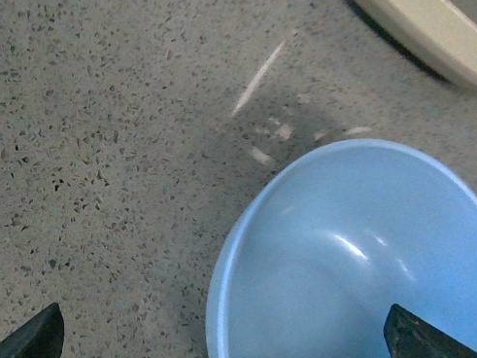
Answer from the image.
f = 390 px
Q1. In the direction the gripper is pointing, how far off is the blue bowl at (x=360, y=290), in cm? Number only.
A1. 6.8

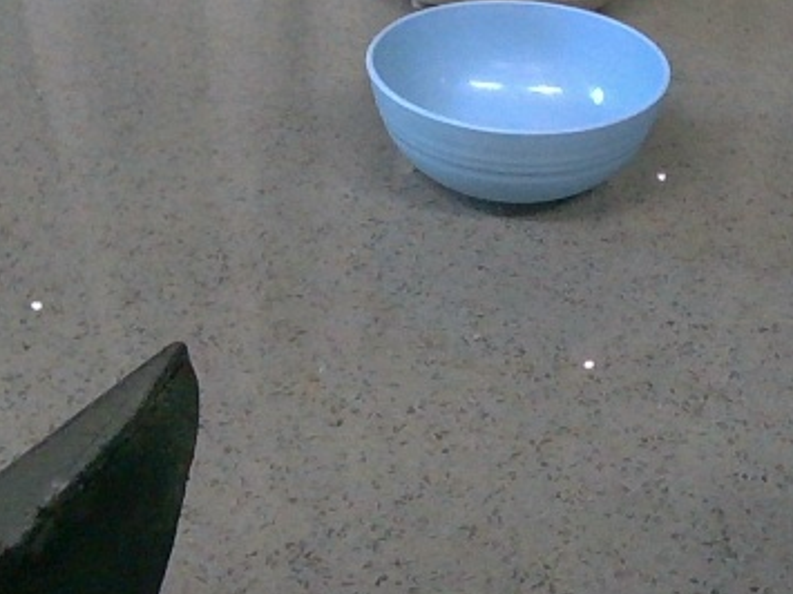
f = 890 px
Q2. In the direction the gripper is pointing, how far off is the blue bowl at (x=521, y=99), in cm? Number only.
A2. 35.2

